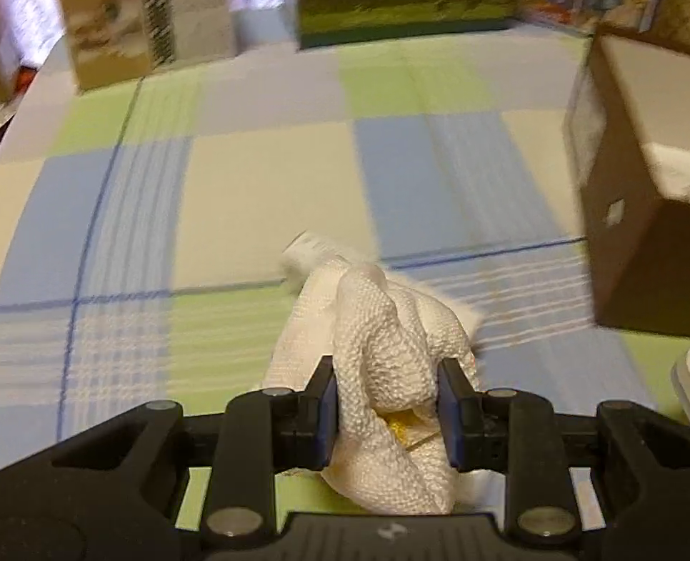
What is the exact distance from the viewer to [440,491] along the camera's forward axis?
13.5 centimetres

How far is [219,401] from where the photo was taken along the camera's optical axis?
0.300m

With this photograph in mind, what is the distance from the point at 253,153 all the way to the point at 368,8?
0.779 feet

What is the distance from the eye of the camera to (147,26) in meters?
0.475

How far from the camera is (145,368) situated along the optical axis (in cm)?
31.1

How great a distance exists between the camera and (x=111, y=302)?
34.1 centimetres

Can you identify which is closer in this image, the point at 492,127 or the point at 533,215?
the point at 533,215

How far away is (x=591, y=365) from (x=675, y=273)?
8.0 cm

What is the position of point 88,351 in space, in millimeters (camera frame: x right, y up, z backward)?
(-167, -48, -316)

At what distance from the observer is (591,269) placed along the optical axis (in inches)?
13.91

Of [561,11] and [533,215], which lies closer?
[533,215]

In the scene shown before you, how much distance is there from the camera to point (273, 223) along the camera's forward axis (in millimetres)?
390

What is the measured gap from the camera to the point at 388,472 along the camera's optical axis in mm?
133

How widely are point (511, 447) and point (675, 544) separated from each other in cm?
3.5

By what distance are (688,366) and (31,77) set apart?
3.993 ft

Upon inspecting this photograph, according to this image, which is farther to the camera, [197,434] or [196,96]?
[196,96]

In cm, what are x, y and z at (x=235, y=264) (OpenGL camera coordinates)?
(-7.6, 1.1, -36.5)
